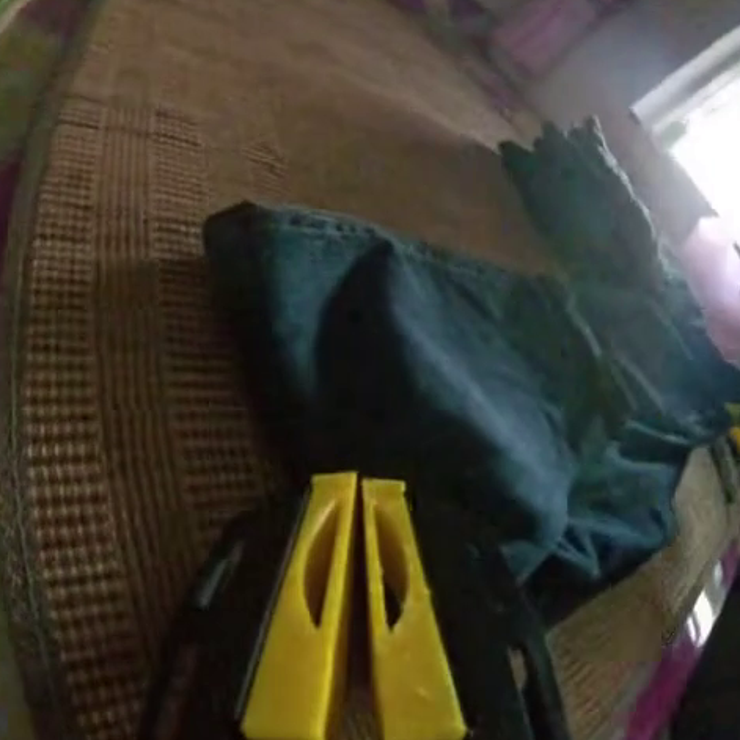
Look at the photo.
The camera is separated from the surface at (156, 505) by 211 millimetres.
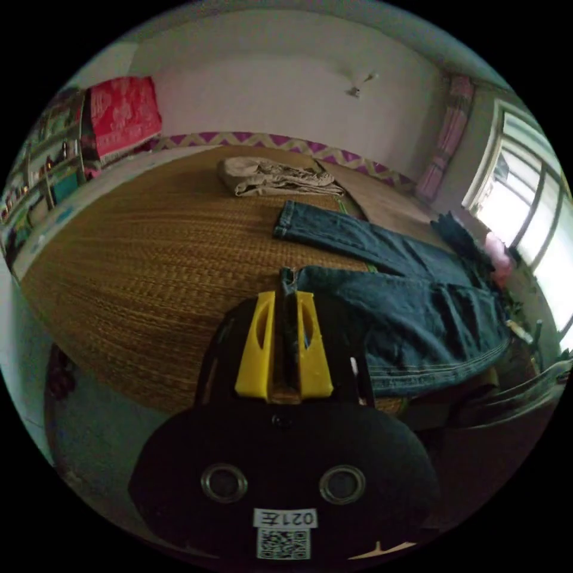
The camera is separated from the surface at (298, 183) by 603 millimetres.
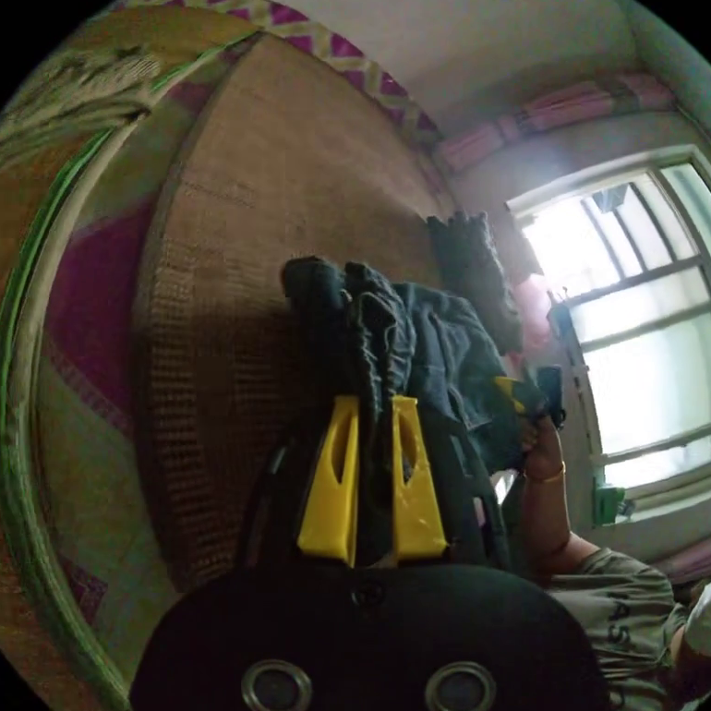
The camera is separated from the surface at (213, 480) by 205 millimetres.
